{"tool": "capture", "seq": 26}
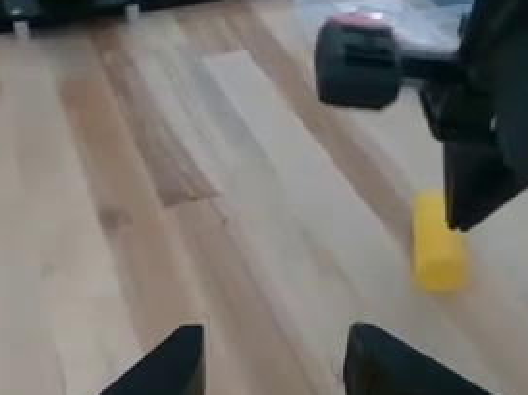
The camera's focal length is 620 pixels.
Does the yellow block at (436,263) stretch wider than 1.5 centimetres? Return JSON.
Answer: {"result": true}
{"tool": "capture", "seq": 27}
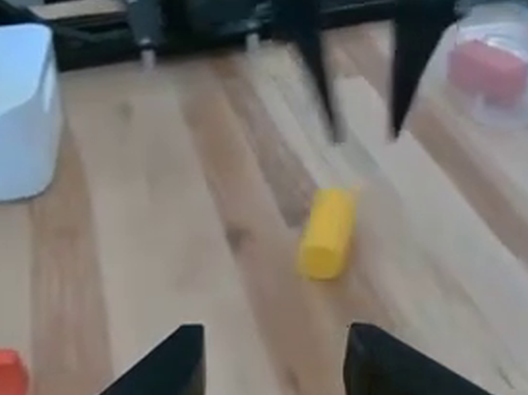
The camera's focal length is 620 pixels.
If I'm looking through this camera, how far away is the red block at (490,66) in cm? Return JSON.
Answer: {"result_cm": 48.8}
